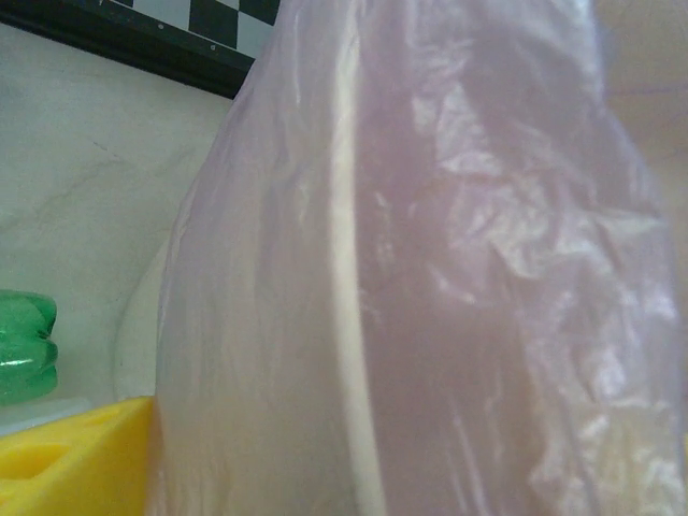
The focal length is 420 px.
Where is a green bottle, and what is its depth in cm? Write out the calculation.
Pixel: (27, 314)
Endpoints: (29, 292), (29, 399)
Size in the image = 399 - 292 = 107 px
Physical size ≈ 5.7 cm
Distance from the camera = focal length * physical size / size in the image = 420 * 5.7 / 107 = 22.4 cm
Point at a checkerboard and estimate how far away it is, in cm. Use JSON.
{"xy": [234, 24], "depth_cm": 35.2}
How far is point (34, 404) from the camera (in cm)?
25.4
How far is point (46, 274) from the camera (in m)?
0.272
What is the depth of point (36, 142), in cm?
28.5
